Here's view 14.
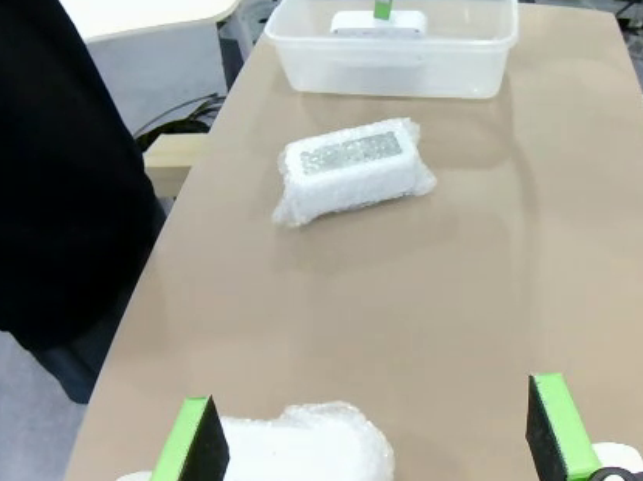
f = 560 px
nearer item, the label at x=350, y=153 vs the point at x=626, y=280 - the point at x=626, y=280
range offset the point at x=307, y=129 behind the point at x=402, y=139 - 0.119 m
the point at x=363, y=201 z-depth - 0.609 m
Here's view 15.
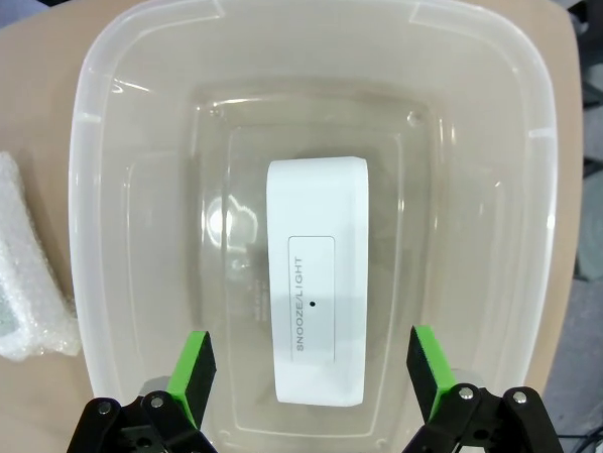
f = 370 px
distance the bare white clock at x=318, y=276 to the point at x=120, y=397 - 0.124 m
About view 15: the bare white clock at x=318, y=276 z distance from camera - 0.170 m
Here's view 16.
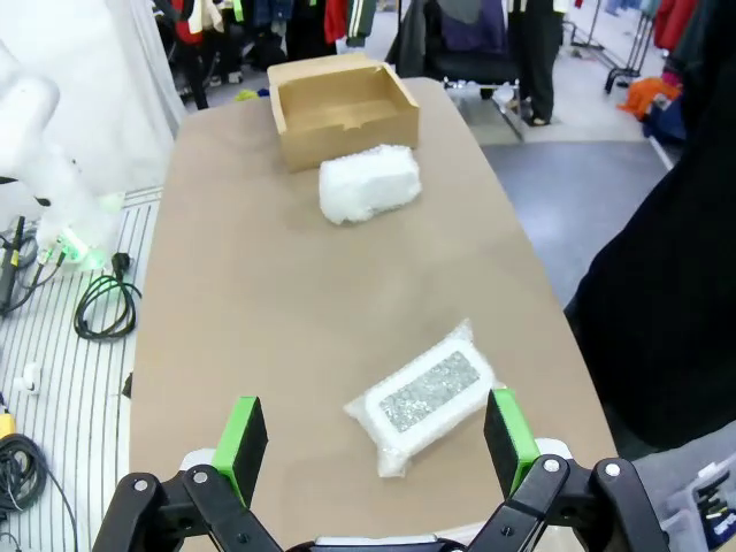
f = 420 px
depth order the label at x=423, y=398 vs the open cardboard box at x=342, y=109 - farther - the open cardboard box
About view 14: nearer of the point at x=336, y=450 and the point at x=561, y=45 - the point at x=336, y=450
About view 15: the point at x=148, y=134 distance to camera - 0.192 m
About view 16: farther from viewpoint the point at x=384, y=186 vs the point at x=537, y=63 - the point at x=537, y=63
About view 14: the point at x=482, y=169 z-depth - 0.636 m
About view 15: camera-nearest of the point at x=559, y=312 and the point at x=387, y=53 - the point at x=387, y=53
